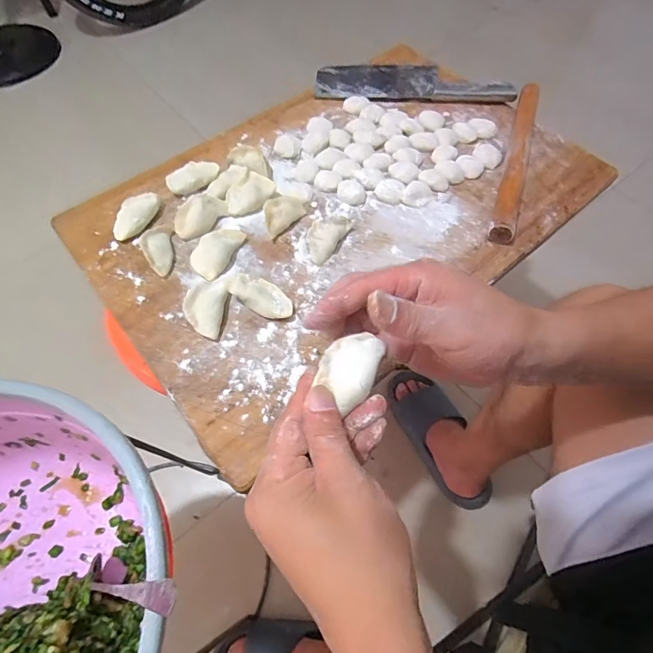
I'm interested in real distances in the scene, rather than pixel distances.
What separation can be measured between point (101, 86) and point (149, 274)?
167.2 cm

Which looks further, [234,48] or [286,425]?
[234,48]

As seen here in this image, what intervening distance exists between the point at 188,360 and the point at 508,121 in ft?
1.720

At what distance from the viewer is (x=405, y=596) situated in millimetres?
183

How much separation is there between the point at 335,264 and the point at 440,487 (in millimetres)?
534

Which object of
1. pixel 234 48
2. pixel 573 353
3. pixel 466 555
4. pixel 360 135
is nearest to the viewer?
pixel 573 353

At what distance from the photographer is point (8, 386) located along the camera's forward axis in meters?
0.284

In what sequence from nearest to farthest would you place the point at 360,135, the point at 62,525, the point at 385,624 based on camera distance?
1. the point at 385,624
2. the point at 62,525
3. the point at 360,135

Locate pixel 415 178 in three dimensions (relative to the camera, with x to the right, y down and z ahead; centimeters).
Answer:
(10.9, -18.2, 49.0)

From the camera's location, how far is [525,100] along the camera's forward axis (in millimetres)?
533

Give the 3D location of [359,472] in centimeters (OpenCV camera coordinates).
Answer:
(1.7, 7.6, 20.8)

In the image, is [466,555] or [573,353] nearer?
[573,353]

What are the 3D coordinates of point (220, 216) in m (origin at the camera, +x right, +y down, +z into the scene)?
(-0.123, -0.128, 0.463)

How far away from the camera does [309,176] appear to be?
495 mm

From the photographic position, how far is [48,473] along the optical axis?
13.94 inches

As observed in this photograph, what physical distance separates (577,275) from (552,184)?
89.6cm

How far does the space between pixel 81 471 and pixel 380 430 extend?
0.281m

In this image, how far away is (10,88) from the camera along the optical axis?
58.69 inches

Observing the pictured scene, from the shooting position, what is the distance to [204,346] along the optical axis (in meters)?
0.388

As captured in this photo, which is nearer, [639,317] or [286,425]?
[286,425]

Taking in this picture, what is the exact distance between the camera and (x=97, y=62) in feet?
5.267

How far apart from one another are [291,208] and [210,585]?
2.063 feet

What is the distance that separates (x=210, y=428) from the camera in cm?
35.0
